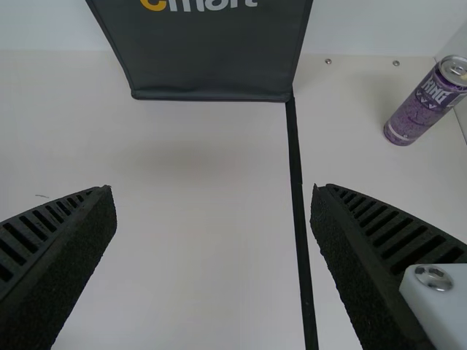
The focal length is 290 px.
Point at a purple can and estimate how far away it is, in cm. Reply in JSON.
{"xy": [425, 101], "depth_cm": 40.6}
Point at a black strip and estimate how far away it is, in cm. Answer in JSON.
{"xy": [295, 160], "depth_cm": 48.7}
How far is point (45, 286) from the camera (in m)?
0.07
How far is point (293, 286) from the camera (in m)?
0.40
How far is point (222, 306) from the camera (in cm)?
39.1
